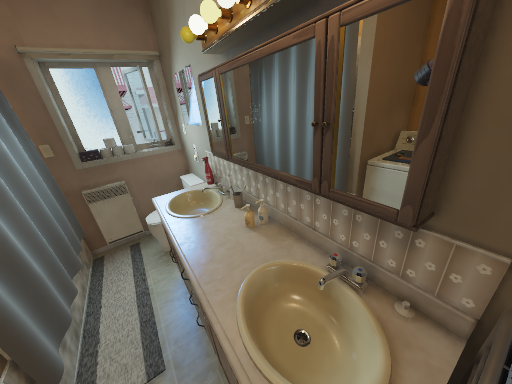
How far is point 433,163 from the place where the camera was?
1.450ft

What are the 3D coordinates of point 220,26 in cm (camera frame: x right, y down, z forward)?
(-18.3, -85.3, 102.9)

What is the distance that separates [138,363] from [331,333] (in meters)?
1.37

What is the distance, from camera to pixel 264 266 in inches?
35.00

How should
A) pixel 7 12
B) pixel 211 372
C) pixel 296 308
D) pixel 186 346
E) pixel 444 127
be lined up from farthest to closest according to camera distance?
1. pixel 7 12
2. pixel 186 346
3. pixel 211 372
4. pixel 296 308
5. pixel 444 127

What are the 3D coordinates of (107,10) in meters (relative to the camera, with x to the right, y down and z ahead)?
(-1.434, -1.753, 1.929)

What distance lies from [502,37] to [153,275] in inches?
100.10

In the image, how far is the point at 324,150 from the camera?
0.65 m

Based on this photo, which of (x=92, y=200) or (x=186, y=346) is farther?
(x=92, y=200)

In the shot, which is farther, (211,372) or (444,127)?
(211,372)

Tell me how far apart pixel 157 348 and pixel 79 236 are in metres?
1.51

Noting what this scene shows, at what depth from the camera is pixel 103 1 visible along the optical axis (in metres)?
1.90

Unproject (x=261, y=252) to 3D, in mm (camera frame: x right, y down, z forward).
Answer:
(27, 300, 991)

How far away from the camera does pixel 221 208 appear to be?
4.773ft

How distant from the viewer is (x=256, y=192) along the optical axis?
1359mm

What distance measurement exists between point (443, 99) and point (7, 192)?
204.0 cm

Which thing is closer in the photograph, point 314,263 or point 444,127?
point 444,127

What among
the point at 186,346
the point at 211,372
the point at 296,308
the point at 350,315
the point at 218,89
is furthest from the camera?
the point at 186,346

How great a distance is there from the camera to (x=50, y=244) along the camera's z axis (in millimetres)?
1541

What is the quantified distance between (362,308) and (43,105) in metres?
2.91

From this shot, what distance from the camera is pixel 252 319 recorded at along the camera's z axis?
77.0 cm

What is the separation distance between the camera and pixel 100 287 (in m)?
1.96

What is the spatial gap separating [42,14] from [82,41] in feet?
0.92
